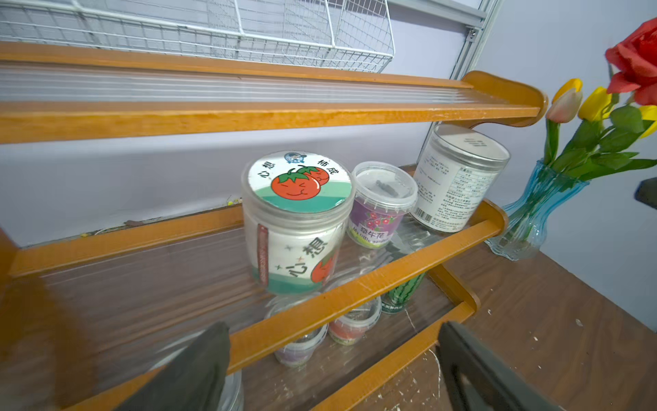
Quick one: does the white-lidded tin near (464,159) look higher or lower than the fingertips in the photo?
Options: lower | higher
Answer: higher
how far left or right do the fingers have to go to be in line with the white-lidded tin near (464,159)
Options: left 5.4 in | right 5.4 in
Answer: right 5.4 in
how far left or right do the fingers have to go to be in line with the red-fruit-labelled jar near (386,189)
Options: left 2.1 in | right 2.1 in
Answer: right 2.1 in
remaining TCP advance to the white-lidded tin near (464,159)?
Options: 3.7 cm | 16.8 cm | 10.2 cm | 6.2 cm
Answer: 16.8 cm
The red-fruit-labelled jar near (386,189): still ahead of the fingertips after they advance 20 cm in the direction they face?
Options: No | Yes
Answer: No
